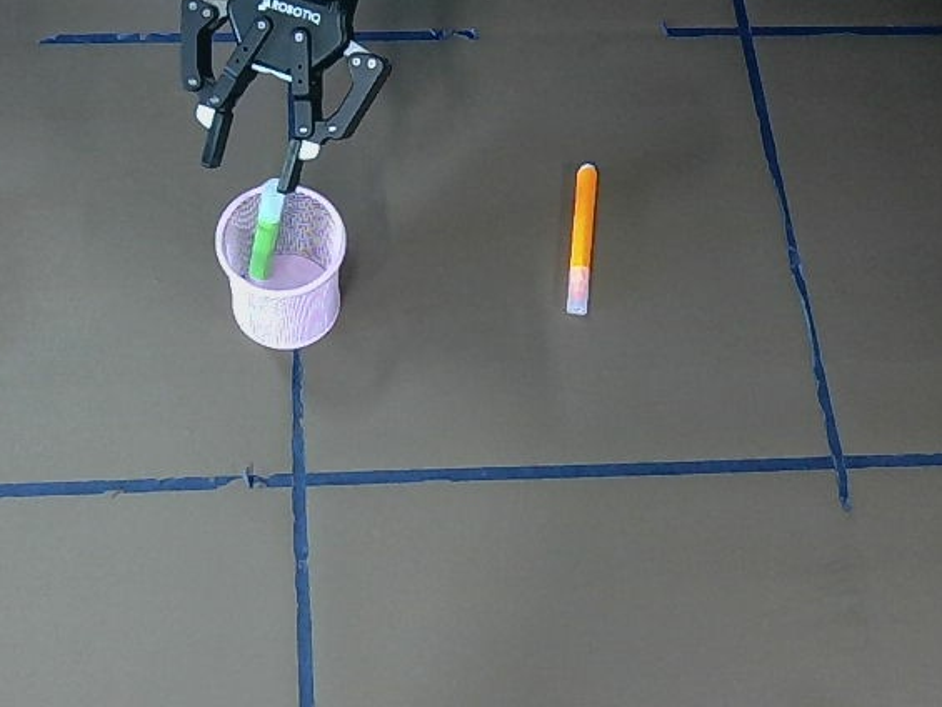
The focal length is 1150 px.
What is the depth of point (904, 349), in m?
0.896
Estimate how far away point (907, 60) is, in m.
1.015
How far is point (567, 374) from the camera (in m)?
0.881
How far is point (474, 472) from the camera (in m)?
0.844
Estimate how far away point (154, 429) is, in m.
0.845
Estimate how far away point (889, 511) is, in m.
0.845
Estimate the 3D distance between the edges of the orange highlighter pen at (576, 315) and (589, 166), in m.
0.131
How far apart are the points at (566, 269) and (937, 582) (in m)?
0.352
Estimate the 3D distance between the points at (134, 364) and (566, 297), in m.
0.338
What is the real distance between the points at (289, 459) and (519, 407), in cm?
17.6
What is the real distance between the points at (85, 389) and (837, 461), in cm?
56.1
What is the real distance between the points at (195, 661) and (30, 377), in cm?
24.4
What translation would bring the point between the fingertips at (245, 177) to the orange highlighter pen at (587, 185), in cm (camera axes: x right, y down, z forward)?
25.8, -1.8, 17.4
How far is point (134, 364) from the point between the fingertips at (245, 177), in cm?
19.0
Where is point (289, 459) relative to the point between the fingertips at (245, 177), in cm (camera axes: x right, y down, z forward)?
2.3, 19.5, 7.8
